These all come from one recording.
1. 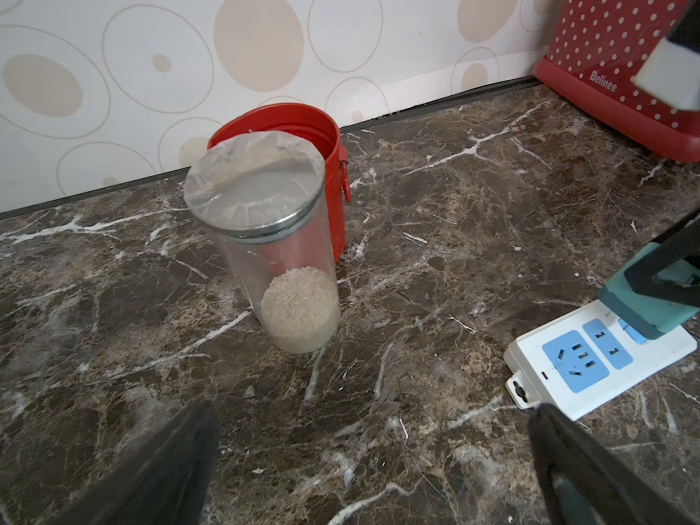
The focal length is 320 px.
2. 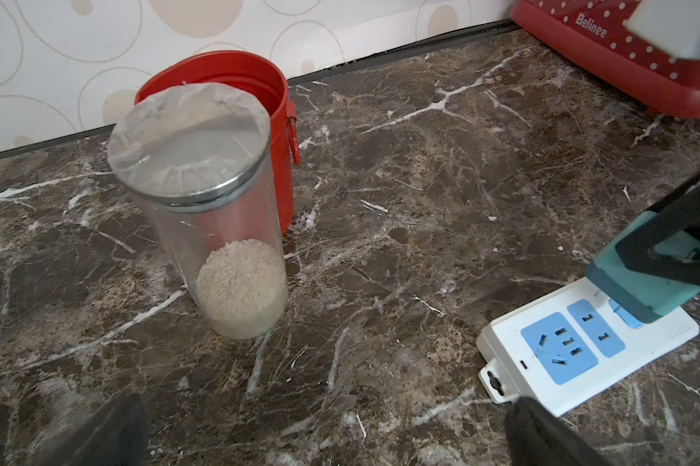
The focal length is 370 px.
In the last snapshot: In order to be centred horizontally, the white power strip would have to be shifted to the left.
